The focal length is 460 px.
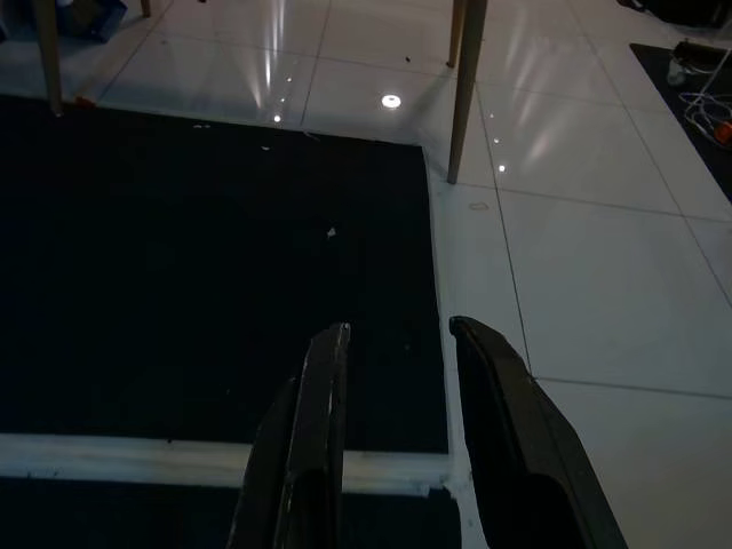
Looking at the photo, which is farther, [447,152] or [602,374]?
[447,152]

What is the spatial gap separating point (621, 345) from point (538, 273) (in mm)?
224

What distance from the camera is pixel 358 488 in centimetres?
72.1

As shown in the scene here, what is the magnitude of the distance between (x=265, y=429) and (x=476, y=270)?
3.256 feet

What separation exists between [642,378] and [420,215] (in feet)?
1.89

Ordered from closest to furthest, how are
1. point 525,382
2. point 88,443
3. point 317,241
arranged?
point 525,382
point 88,443
point 317,241

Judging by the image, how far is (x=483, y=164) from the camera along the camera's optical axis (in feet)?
4.19

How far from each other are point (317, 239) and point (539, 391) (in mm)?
952

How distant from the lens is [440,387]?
2.779 feet

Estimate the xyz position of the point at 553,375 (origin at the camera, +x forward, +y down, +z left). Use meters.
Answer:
(0.904, 0.205, -0.358)

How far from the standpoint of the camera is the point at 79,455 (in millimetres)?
707

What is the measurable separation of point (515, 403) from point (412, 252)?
96.3 cm

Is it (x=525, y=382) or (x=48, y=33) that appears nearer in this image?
(x=525, y=382)

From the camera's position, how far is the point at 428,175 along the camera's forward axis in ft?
3.98

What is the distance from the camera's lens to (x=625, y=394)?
89.9cm

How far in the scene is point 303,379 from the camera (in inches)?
3.31

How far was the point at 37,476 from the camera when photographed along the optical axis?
68.5cm

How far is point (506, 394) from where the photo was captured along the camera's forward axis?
7.9 centimetres

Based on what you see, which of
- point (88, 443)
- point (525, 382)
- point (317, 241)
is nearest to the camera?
point (525, 382)

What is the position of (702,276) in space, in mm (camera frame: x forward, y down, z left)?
(1122, 14, -805)

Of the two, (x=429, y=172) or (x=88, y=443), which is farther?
(x=429, y=172)

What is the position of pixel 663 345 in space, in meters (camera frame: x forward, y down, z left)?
(0.980, 0.159, -0.622)

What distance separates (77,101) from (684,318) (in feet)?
5.17
